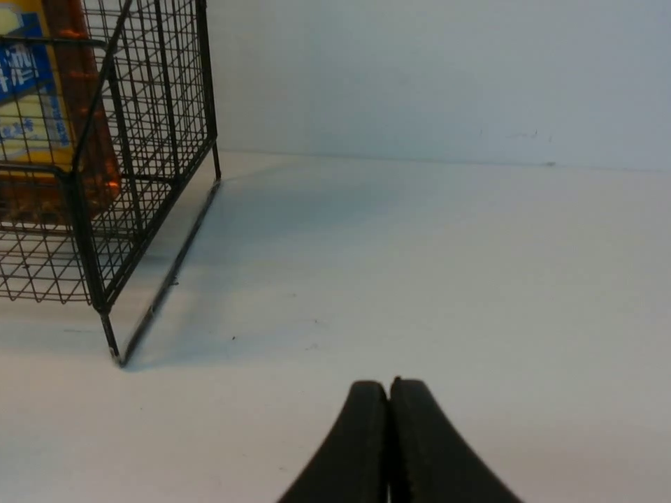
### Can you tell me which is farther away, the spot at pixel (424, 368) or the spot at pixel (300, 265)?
The spot at pixel (300, 265)

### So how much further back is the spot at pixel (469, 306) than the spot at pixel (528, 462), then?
104 mm

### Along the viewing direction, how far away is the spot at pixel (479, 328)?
387 mm

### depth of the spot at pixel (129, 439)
319 mm

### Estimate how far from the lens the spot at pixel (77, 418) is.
330 mm

